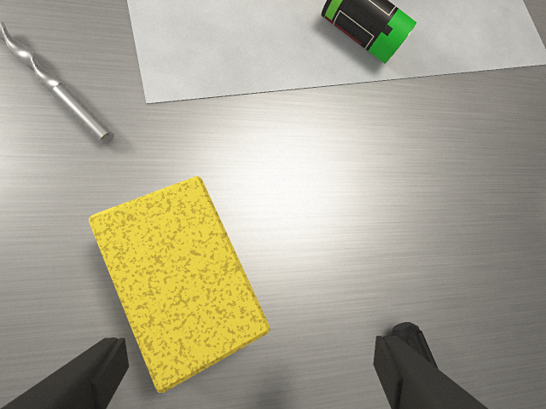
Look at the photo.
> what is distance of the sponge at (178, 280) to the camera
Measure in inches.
Its depth is about 5.9 inches.
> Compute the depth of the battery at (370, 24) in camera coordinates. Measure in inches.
9.0 inches.
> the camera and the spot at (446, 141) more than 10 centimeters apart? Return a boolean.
true
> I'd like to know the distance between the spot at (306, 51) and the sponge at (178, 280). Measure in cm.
Around 18.8 centimeters, point to point.
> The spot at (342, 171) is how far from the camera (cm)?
The camera is 22.6 centimeters from the spot at (342, 171).
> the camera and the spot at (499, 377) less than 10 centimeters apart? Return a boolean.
false
